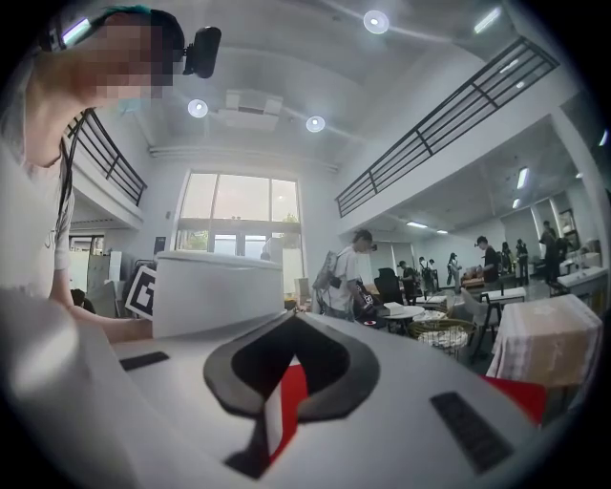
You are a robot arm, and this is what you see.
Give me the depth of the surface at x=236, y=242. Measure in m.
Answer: 3.63 m.
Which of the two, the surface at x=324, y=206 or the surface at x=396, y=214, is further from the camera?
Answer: The surface at x=324, y=206.
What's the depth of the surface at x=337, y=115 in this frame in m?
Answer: 3.20 m.
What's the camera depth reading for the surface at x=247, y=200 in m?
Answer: 3.98 m.
